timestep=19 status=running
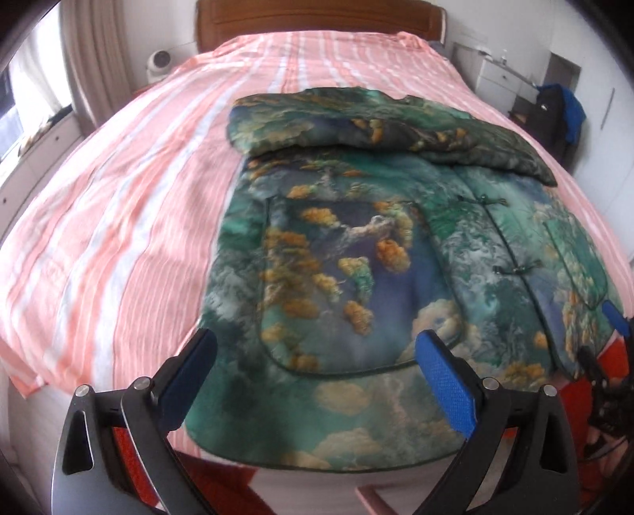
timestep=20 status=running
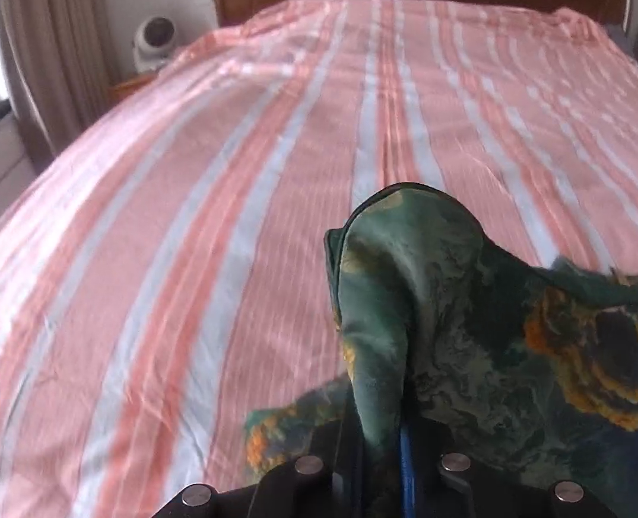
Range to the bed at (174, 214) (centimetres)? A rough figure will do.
37cm
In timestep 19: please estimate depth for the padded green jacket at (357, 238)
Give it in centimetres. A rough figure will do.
18cm
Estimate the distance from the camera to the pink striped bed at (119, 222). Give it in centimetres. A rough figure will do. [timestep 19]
22cm
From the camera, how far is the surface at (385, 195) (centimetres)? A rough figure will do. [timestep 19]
21cm
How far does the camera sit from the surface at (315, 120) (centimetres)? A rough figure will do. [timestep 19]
23cm
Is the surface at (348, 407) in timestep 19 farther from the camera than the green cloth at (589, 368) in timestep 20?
no
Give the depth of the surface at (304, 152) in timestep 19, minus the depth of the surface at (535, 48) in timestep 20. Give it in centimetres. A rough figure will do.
-70cm
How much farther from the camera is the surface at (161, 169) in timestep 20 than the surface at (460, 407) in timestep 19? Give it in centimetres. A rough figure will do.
37cm
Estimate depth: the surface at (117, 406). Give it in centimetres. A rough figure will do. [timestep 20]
22cm
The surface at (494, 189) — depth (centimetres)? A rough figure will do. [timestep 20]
38cm
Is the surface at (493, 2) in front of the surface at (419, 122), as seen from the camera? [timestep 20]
no
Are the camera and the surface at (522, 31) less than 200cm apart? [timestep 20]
yes
